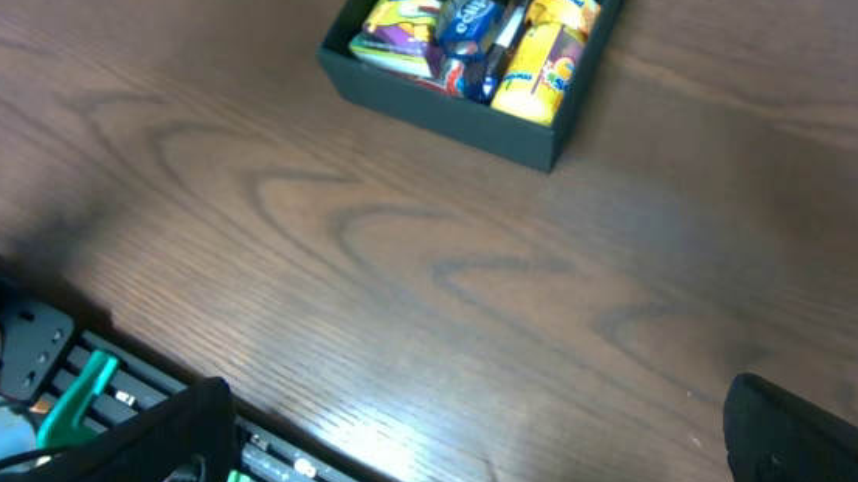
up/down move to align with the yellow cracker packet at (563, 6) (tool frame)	up 2.7 inches
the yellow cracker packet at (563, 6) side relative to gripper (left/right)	right
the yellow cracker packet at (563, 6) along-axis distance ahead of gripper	15.2 inches
